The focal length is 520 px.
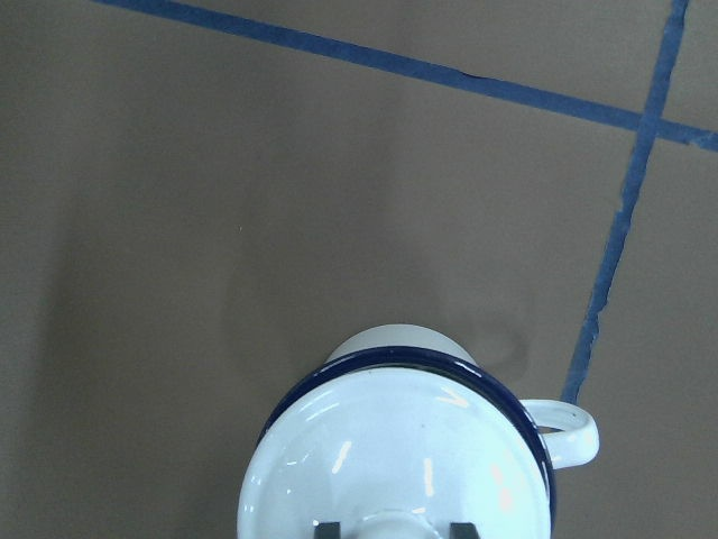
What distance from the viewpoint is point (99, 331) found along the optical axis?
29.8 centimetres

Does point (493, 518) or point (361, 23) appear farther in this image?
point (361, 23)

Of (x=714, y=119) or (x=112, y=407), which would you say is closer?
(x=714, y=119)

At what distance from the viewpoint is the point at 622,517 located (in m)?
0.283

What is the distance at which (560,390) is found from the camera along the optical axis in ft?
0.926

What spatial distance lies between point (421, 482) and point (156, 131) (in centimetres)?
23.6

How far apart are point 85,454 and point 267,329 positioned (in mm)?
131

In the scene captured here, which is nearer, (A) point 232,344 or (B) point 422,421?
(B) point 422,421

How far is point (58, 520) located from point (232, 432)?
11.9cm

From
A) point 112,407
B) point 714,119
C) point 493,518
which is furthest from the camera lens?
point 112,407

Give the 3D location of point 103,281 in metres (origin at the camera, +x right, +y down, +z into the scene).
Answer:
(-0.146, 0.005, 0.297)

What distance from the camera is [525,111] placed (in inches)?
10.86

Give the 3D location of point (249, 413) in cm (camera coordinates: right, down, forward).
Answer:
(-6.2, 8.0, 29.4)

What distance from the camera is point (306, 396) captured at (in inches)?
6.72

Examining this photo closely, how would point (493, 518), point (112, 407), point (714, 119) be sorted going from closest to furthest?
point (493, 518) < point (714, 119) < point (112, 407)

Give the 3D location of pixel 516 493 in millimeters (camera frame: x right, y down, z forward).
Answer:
(49, 69, 163)

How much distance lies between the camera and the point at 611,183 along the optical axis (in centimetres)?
27.5

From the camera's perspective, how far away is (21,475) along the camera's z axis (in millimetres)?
306

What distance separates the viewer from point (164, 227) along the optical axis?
0.293 m

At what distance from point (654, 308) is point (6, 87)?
0.381 metres

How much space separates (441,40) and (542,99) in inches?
2.43

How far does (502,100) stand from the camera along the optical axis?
0.277m

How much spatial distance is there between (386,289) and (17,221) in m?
0.216
